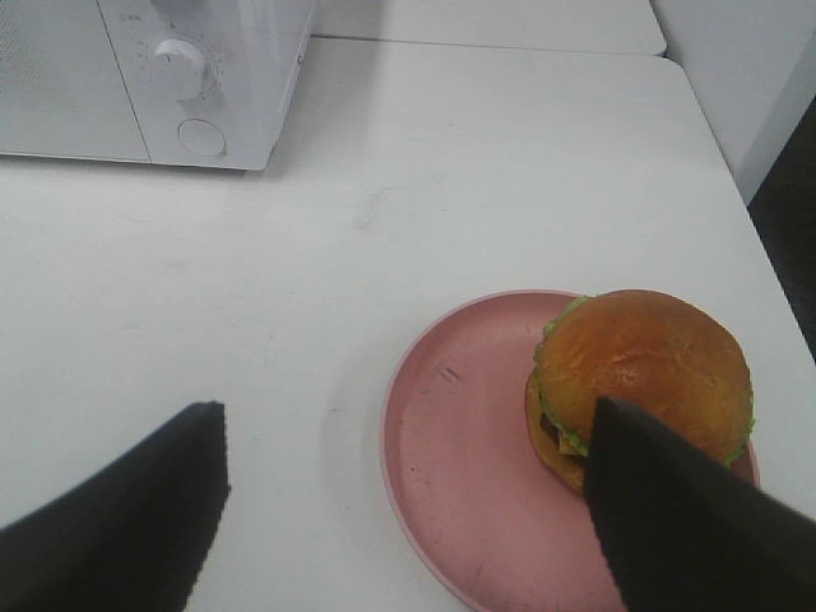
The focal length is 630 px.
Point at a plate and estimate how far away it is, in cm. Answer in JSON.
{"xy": [448, 432], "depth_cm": 38.9}
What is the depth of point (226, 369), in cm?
41.5
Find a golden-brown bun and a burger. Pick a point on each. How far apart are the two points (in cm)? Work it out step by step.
Golden-brown bun: pixel (644, 357), depth ≈ 29.5 cm
Burger: pixel (638, 381), depth ≈ 29.1 cm
Difference in the image plane ≈ 1.1 cm
Depth difference = 29.5 − 29.1 = 0.4 cm
Distance = √(difference in the image plane² + depth difference²) = √(1.1² + 0.4²) = 1.2 cm
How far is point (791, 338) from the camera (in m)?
0.452
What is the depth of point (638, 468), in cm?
10.0
